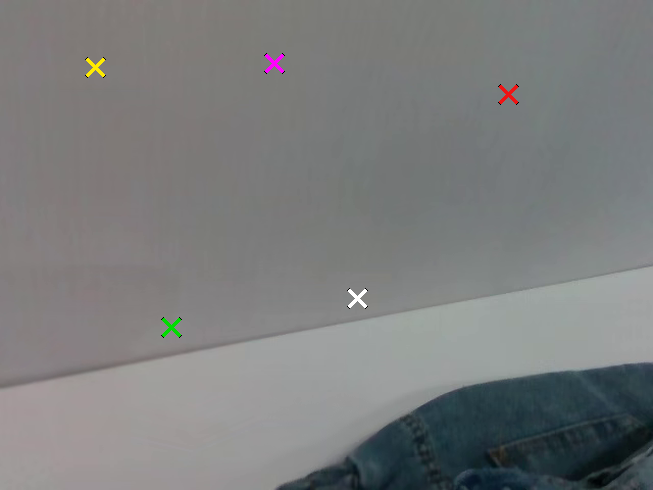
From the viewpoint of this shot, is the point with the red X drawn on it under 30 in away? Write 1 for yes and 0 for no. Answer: 1
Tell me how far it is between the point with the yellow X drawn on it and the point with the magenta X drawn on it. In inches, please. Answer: Close to 3 in.
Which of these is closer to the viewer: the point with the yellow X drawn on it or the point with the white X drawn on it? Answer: I'd say the point with the yellow X drawn on it.
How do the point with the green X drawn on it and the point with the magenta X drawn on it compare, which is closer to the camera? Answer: The point with the magenta X drawn on it is nearer the lens.
